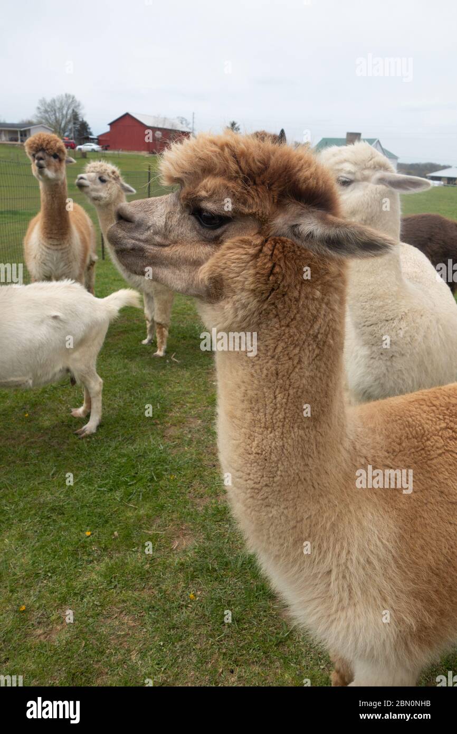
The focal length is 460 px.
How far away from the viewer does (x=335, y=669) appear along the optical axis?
2.21 meters

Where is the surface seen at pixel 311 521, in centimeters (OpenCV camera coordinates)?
(28, 52, 157)

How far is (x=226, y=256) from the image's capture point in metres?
1.49

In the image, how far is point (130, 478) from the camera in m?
3.83

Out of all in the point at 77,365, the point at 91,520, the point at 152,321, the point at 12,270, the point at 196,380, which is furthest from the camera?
the point at 12,270

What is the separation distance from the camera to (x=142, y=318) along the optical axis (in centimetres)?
789

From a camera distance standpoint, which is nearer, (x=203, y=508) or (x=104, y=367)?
(x=203, y=508)

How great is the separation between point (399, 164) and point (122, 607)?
2050 centimetres

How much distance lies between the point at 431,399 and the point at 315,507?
2.40 ft

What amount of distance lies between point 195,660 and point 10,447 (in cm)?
261

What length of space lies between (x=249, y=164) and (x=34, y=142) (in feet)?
17.6

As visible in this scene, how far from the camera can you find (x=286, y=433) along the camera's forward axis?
152cm

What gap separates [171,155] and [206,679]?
8.02 feet

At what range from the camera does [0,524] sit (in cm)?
329

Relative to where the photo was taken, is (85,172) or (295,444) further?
(85,172)

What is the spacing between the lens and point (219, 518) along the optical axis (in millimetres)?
3455

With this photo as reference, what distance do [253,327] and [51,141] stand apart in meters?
5.53

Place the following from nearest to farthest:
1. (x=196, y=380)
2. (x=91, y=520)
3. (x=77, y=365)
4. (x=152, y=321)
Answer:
(x=91, y=520)
(x=77, y=365)
(x=196, y=380)
(x=152, y=321)

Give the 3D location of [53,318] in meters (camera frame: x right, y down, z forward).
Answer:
(-1.51, -0.42, 3.99)

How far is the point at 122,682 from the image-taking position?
91.6 inches

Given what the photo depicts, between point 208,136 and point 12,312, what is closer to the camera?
point 208,136

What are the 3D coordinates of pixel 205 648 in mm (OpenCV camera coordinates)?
(-124, 1523, 2518)

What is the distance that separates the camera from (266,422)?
5.00 feet
